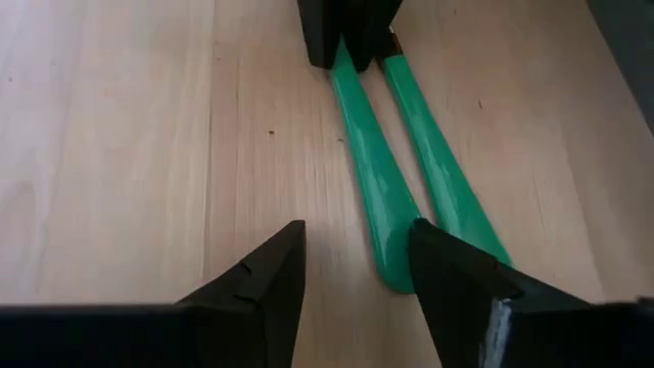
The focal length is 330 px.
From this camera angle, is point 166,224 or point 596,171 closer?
point 166,224

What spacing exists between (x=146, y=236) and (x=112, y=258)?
11 mm

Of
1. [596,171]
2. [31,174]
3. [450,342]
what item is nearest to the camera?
[450,342]

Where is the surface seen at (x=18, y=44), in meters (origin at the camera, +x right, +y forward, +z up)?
(-0.106, 0.115, 0.048)

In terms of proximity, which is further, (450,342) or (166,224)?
(166,224)

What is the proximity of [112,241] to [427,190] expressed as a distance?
10.5 centimetres

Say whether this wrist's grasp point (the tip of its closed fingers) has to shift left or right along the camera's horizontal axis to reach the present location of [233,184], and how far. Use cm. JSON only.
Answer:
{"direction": "left", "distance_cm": 4.2}

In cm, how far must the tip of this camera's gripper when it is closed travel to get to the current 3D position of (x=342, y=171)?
2.4

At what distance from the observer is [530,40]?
0.146m

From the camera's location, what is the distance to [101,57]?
11.8 cm

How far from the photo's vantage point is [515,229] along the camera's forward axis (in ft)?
0.390

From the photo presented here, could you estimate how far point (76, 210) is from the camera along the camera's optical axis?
0.339 feet

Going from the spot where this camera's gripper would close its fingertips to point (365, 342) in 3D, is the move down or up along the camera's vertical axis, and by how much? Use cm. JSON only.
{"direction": "down", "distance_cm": 3.1}

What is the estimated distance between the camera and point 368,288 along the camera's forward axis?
10.7cm

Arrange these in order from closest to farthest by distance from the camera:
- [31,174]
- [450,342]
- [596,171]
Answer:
[450,342] → [31,174] → [596,171]

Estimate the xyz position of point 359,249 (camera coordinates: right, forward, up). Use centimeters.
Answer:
(1.1, 11.0, -2.3)

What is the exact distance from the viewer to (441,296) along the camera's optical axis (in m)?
0.081

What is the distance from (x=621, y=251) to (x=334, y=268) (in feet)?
0.364

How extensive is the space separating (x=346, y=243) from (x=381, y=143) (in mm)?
36

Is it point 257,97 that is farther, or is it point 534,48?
point 534,48

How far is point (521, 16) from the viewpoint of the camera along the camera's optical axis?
150 mm

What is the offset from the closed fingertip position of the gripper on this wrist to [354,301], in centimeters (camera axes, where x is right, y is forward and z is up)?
(-0.2, -0.4, -1.9)

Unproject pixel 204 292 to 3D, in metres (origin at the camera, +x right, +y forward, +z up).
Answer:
(-0.023, 0.062, -0.021)

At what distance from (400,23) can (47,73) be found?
0.433 feet

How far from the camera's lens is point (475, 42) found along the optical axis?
0.140m

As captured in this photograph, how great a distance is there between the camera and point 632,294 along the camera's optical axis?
12.1 cm
